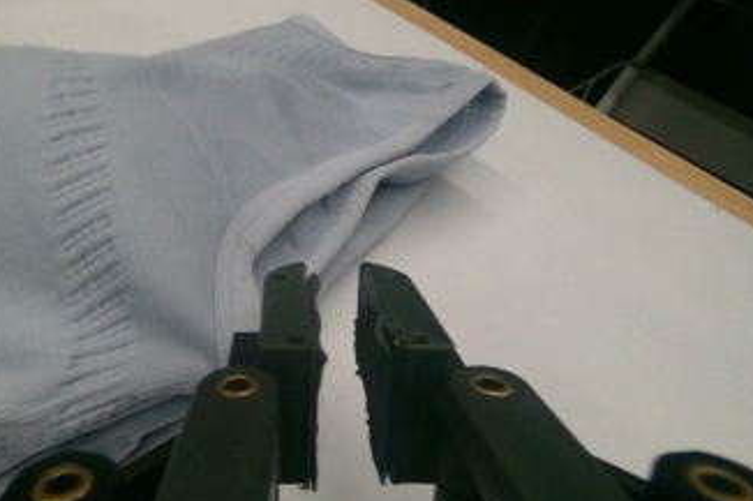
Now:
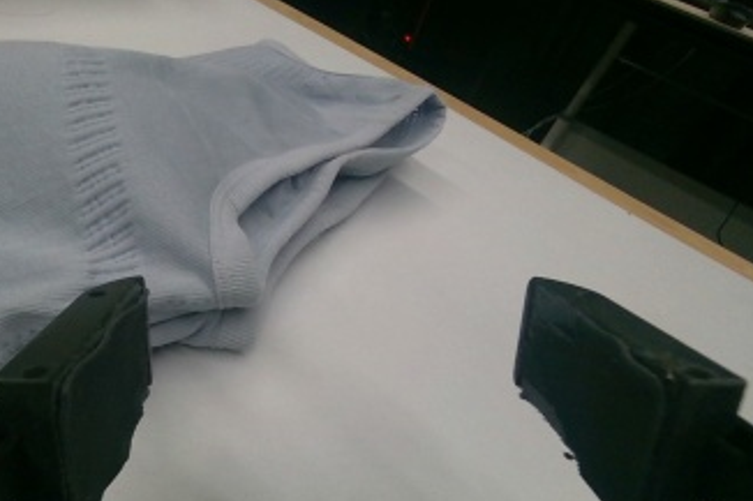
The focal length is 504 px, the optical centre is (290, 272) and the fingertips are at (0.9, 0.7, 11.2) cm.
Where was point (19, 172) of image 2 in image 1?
out of view
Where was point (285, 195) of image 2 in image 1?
[312, 219]
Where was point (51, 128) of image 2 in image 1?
[30, 171]
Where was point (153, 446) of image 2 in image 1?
out of view
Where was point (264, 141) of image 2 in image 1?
[289, 155]
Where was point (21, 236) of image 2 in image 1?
out of view
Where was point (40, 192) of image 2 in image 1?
[18, 251]
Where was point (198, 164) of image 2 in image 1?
[206, 201]
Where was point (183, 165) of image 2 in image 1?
[188, 205]
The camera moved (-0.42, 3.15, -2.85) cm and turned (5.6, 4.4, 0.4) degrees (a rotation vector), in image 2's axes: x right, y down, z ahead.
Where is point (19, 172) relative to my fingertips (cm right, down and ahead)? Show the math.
Match in image 1: out of view, so can't triangulate
Depth ~ 15.1 cm
Right of the camera = (x - centre x) * depth / focal length = (19 - 290) * 15.1 / 504 = -8.1 cm
Down from the camera = (y - centre y) * depth / focal length = (172 - 272) * 15.1 / 504 = -3.0 cm
From the fingertips = (right, down, depth) - fingertips = (-8.1, -3.0, 15.1) - (0.9, 0.7, 11.2) = (-9.0, -3.7, 3.9) cm
Between the fingers? no
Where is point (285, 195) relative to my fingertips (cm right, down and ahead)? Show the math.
Match in image 1: (312, 219)
Lens distortion: small
Corrected for the turn = (312, 219) rotated by (-5.6, -4.4, -0.4) degrees = (273, 268)
Disparity in y = 268 - 195 = 73 px
Pixels from centre = 268 - 272 = -4 px
Depth = (focal length * move down - pixels from centre * move ahead) / disparity = (504 * 3.15 - (-4) * (-2.85)) / 73 = (1587.6 - 11.4) / 73 = 1576.2 / 73 = 21.6 cm
Right of the camera = (x - centre x) * depth / focal length = (285 - 290) * 21.6 / 504 = -0.2 cm
Down from the camera = (y - centre y) * depth / focal length = (195 - 272) * 21.6 / 504 = -3.3 cm
From the fingertips = (right, down, depth) - fingertips = (-0.2, -3.3, 21.6) - (0.9, 0.7, 11.2) = (-1.1, -4.0, 10.4) cm
Between the fingers? no
